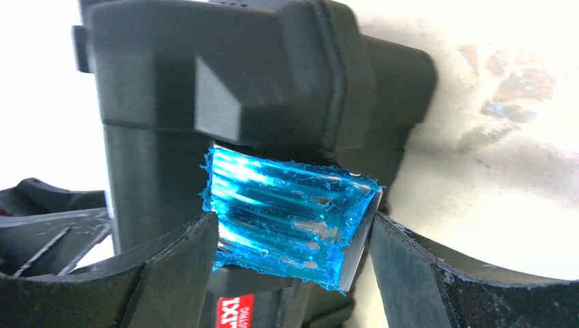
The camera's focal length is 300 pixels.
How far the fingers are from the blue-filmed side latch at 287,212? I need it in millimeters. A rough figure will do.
Distance is 15 millimeters.
